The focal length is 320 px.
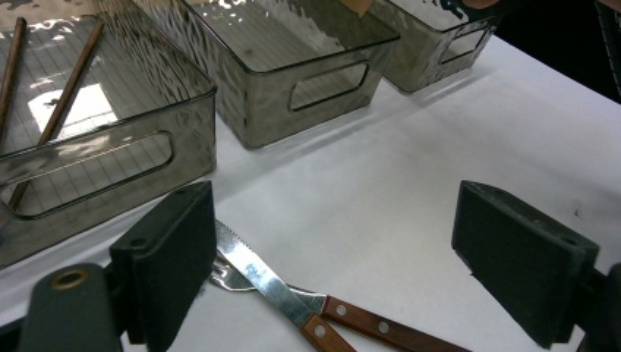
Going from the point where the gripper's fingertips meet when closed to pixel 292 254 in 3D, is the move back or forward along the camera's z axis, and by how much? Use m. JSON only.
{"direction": "forward", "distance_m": 0.103}

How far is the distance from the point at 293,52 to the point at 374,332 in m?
0.303

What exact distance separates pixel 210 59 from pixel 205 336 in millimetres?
198

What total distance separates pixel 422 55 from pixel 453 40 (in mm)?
43

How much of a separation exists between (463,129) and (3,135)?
40.1 centimetres

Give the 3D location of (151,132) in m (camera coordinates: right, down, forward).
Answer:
(-0.089, -0.024, 0.177)

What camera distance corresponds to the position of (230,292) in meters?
0.194

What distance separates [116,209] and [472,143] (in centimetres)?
32.2

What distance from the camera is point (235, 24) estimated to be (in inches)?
15.19

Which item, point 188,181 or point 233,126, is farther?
point 233,126

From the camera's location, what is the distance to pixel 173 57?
0.222 metres

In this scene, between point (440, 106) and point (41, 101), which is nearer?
point (41, 101)

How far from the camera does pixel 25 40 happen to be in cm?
29.8

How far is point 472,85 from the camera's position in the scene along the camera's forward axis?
39.9 centimetres

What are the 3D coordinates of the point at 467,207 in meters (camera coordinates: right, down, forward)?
(0.044, 0.009, 0.089)

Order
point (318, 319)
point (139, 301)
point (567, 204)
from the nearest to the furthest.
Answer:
point (139, 301) < point (318, 319) < point (567, 204)

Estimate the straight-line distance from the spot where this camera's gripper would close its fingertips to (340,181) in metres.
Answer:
0.151

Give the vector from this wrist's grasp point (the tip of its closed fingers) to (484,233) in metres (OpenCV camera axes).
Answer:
(0.036, 0.008, -0.030)

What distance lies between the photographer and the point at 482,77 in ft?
1.370

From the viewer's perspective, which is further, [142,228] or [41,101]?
[41,101]

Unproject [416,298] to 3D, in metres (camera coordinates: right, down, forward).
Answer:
(0.071, 0.082, 0.212)

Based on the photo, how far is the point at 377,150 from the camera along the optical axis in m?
0.295

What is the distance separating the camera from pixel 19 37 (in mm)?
293

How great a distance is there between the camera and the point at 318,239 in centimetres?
22.7

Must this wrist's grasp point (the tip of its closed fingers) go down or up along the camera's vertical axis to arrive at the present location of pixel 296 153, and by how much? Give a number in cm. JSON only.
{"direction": "up", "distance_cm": 2.7}

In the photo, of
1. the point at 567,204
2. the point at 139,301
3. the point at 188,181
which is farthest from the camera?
the point at 567,204

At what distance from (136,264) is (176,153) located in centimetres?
15.4
